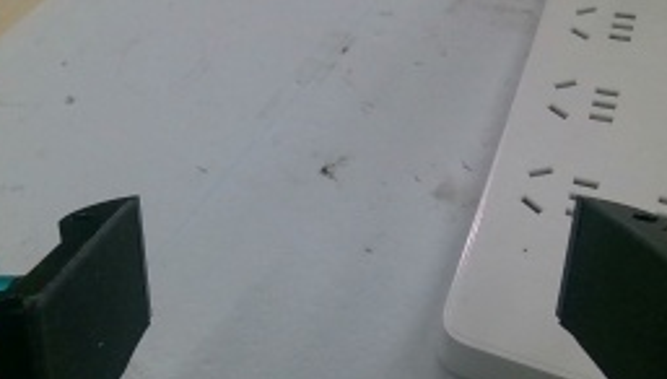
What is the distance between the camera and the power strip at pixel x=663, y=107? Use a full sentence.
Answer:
The photo places the power strip at pixel x=663, y=107 at a depth of 20.4 cm.
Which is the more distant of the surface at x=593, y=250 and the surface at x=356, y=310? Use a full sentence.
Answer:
Of the surface at x=593, y=250 and the surface at x=356, y=310, the more distant from the viewpoint is the surface at x=356, y=310.
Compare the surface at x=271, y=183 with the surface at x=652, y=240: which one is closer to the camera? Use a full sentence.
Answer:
Looking at the surface at x=271, y=183 and the surface at x=652, y=240, the camera sits closer to the surface at x=652, y=240.
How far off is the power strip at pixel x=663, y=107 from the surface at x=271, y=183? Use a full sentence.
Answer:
The real-world distance between the surface at x=271, y=183 and the power strip at pixel x=663, y=107 is approximately 15.1 cm.
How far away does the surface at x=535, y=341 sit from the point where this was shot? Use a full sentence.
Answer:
The distance between the lens and the surface at x=535, y=341 is 16.1 cm.
